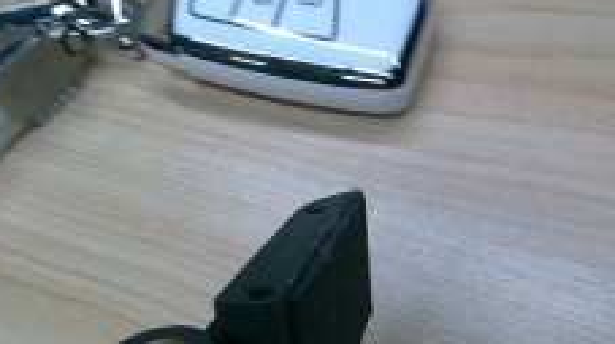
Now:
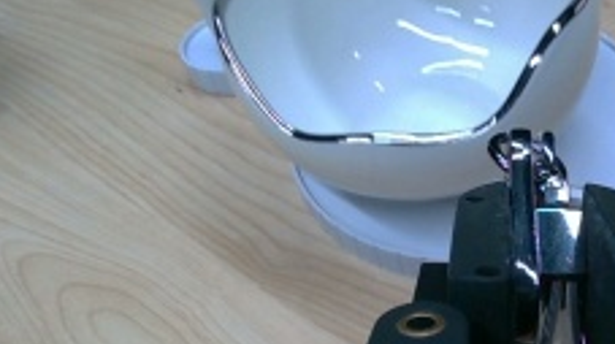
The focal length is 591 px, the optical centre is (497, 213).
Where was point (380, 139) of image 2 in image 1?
out of view
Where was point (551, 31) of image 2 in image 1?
out of view
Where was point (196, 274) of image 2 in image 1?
out of view
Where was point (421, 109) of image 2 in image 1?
out of view
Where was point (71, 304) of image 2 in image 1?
out of view
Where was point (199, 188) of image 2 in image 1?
out of view
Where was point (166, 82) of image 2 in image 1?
out of view
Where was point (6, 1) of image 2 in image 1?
out of view
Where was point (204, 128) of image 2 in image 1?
out of view
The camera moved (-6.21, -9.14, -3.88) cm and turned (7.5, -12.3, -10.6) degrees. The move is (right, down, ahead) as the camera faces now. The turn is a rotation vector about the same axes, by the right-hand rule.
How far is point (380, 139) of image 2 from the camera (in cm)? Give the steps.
In image 1: out of view, so can't triangulate
Depth ~ 18.1 cm
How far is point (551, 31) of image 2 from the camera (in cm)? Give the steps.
In image 1: out of view, so can't triangulate
Depth ~ 18.0 cm
